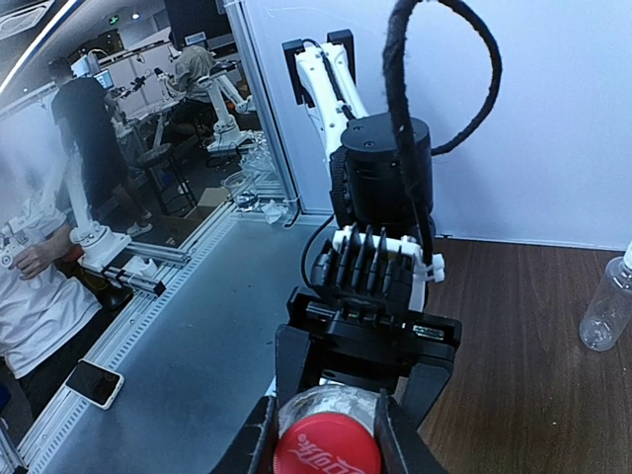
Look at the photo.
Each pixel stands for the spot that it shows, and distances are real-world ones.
Give an estimate of the distance between the point at (x=187, y=135) and the point at (x=263, y=80).
around 3.08 m
Where along the depth axis is the point at (x=187, y=135), counting from the camera?
around 3.33 m
For this image, is the camera closer to the point at (x=556, y=233) or not, when compared with the point at (x=132, y=80)? Answer yes or no.
yes
